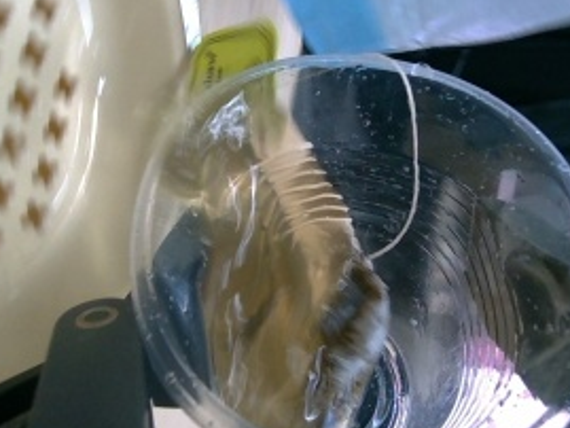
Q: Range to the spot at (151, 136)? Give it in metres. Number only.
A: 0.124
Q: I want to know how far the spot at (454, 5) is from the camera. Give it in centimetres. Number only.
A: 12.9
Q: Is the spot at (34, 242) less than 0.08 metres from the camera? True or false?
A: False.
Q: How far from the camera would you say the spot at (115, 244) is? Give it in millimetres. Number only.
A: 123
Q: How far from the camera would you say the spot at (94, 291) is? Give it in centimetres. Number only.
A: 11.9
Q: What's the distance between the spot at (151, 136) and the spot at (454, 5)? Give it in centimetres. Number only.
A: 9.4
